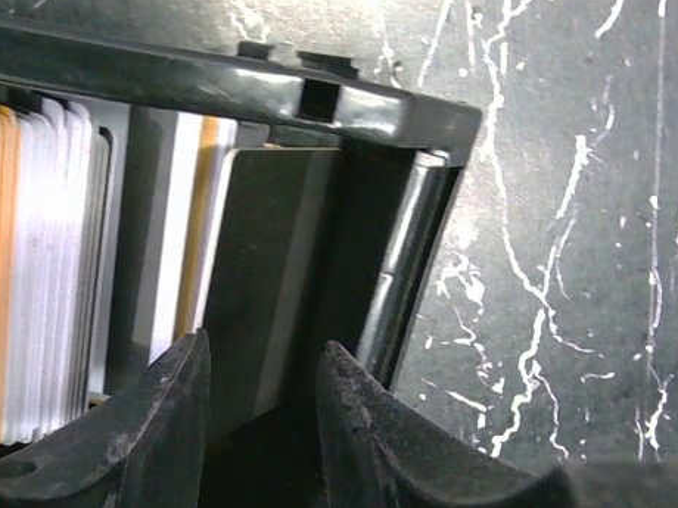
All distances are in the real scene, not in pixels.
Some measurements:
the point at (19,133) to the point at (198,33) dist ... 62 millimeters
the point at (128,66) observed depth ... 99 millimeters
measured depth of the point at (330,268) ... 180 millimeters
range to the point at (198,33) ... 173 millimeters
